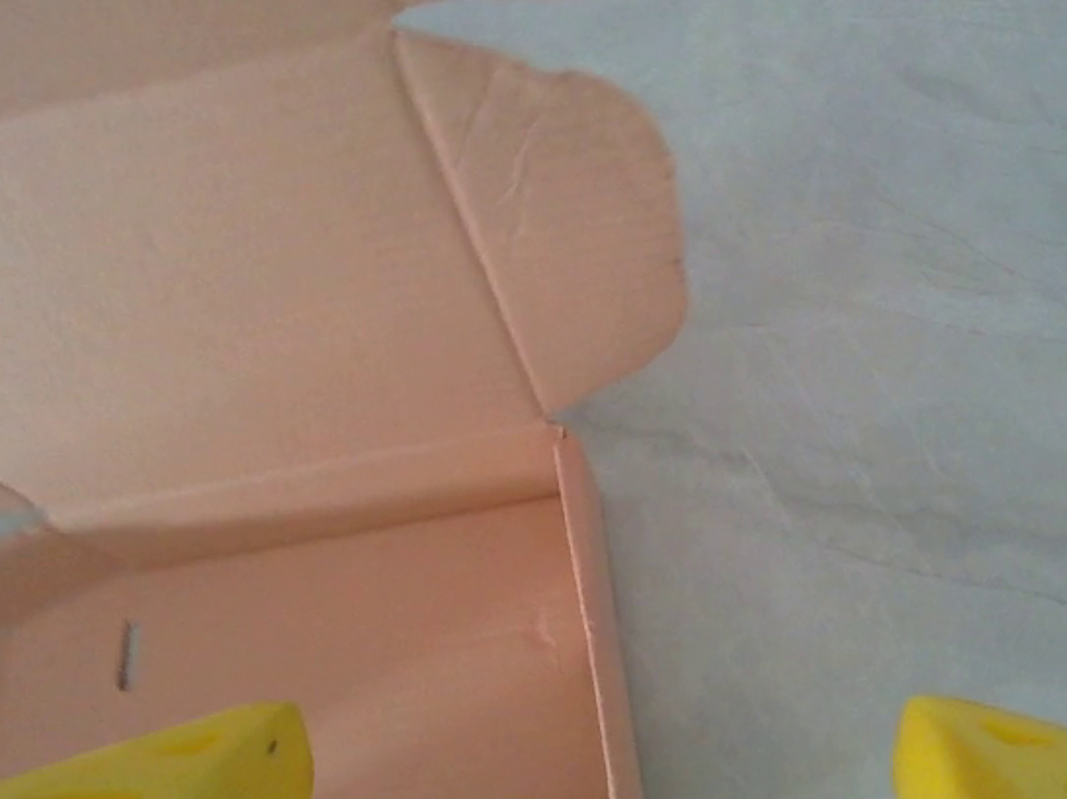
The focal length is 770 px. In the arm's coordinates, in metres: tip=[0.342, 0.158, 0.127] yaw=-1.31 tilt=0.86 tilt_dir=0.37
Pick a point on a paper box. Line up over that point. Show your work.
Paper box: pixel (307, 252)
Where the gripper would land: (652, 756)
Error right in the picture ≈ -0.053 m
Error up in the picture ≈ 0.084 m
Picture right, in the arm's axes = (cos(yaw), sin(yaw)) = (cos(-1.31), sin(-1.31)) = (0.258, -0.966)
Picture up, in the arm's axes = (-sin(yaw), cos(yaw)) = (0.966, 0.258)
Move = error right * picture right + error up * picture up = -0.053 * (0.258, -0.966) + 0.084 * (0.966, 0.258) = (0.067, 0.073) m
Target = tip + move = (0.342, 0.158) + (0.067, 0.073) = (0.409, 0.231) m
Distance to move = sqrt(0.067^2 + 0.073^2) = 0.099 m
Lined up already (within 0.02 m)? 0.099 >= 0.02, so no
